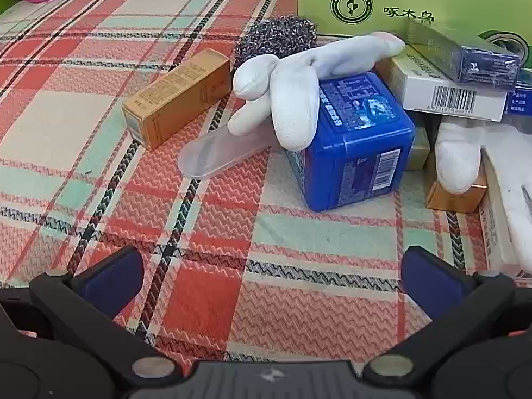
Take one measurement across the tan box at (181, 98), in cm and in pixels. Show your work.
Real span ≈ 3.7 cm
Edges: (166, 73), (194, 119)
Span in the image = √((194 - 166)² + (119 - 73)²) = 54 px
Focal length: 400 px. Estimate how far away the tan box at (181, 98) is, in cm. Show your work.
Depth = focal length · real span / span in the image = 400 · 3.7 / 54 = 27.4 cm
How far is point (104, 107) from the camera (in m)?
0.289
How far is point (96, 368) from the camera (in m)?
0.056
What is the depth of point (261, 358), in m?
0.164
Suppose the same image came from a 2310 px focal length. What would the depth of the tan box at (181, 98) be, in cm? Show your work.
Depth = focal length · real span / span in the image = 2310 · 3.7 / 54 = 158.3 cm
